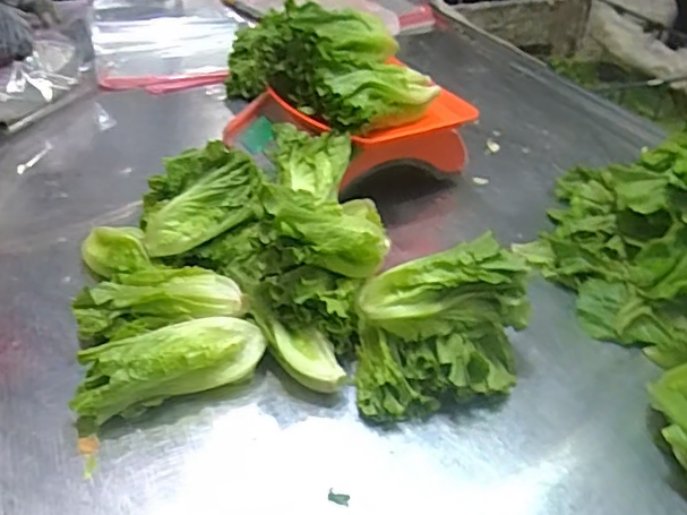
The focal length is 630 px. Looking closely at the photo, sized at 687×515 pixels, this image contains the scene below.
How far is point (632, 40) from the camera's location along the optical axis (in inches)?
88.00

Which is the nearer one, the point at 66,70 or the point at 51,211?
the point at 51,211

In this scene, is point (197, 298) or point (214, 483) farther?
point (197, 298)

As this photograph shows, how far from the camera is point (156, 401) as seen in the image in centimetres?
58.4

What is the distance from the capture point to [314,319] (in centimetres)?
62.5

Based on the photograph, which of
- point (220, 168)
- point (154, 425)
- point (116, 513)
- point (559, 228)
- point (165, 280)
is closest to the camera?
point (116, 513)

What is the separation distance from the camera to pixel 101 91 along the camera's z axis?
112.8cm

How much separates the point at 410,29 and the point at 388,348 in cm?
119.6

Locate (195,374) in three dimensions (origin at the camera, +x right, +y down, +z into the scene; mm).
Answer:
(-139, 109, 586)

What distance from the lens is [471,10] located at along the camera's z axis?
2.234m

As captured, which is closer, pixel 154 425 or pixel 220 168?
pixel 154 425

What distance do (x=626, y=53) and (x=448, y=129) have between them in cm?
164.9

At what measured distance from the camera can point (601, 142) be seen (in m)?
1.142

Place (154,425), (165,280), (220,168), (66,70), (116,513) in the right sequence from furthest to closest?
(66,70)
(220,168)
(165,280)
(154,425)
(116,513)

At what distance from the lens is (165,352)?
578mm

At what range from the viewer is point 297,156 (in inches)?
29.99

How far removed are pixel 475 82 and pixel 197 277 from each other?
96.0cm

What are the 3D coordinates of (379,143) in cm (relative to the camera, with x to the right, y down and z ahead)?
(4.6, -14.7, 82.6)

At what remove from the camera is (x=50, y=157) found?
1.135 metres

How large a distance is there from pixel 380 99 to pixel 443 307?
0.308 m

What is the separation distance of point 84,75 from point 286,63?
1.541 feet

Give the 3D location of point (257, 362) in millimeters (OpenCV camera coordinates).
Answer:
(-85, 104, 621)
